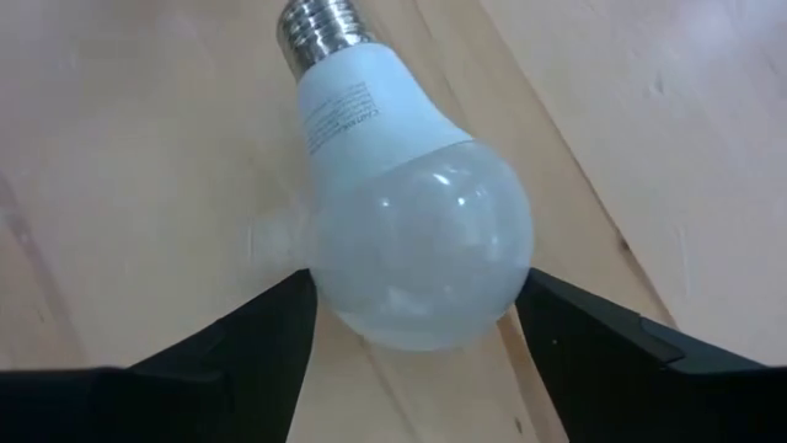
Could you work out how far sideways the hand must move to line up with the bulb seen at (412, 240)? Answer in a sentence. Taken left-right from the claw, the bulb is located 0.006 meters left.
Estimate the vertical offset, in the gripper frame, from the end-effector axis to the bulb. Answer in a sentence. The vertical component of the bulb's offset from the gripper axis, in the wrist image, is 0.019 meters up.
